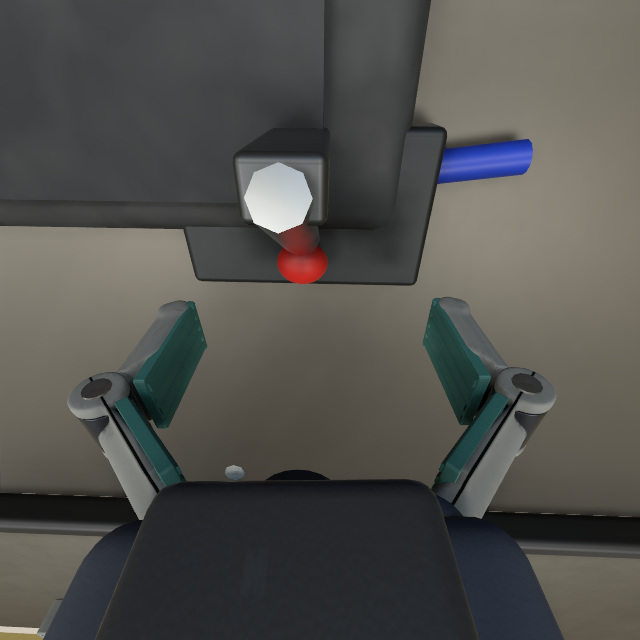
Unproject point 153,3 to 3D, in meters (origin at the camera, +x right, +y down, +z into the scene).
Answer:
(-0.057, -0.108, 0.108)

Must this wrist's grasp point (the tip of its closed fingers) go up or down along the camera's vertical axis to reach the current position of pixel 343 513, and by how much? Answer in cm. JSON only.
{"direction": "down", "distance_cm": 1.9}

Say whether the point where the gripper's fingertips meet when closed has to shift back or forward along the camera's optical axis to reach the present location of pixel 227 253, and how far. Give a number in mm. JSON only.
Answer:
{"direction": "forward", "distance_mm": 38}

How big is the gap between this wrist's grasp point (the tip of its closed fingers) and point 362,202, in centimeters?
6.3

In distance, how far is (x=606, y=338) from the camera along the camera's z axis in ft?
0.759

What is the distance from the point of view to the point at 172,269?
210 mm

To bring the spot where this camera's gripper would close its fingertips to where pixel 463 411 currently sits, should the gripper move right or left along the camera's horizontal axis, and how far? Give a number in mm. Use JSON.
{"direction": "right", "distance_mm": 50}

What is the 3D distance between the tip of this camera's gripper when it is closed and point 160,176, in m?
0.095

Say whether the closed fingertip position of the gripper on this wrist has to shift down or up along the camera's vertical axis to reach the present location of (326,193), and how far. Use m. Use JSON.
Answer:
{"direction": "up", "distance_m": 0.036}

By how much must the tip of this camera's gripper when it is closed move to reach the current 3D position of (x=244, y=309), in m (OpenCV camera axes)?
(-0.051, -0.008, 0.091)

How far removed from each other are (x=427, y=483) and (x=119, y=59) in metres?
0.422

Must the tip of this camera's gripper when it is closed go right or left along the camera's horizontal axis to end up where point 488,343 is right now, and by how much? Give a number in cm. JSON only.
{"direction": "right", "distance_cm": 5.9}

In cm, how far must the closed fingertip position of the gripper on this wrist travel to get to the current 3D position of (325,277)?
5.2

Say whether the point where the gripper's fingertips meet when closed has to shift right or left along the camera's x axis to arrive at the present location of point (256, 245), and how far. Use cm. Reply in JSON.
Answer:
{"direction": "left", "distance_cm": 3.2}

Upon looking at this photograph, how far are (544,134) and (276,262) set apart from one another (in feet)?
0.491

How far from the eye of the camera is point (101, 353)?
258 mm

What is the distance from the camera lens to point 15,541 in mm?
2925

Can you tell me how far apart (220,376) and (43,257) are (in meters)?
0.145

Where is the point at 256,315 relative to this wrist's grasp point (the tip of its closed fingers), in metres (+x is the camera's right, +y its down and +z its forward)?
(-0.043, -0.004, 0.093)

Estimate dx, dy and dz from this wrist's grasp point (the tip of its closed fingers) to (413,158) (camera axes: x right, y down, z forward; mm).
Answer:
(45, -74, 7)
